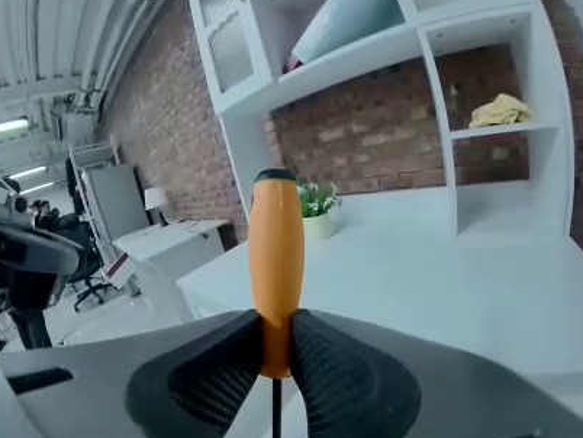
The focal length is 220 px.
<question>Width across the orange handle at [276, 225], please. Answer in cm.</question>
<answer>Approximately 2.4 centimetres</answer>
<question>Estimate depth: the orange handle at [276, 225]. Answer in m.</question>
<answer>Approximately 0.102 metres</answer>
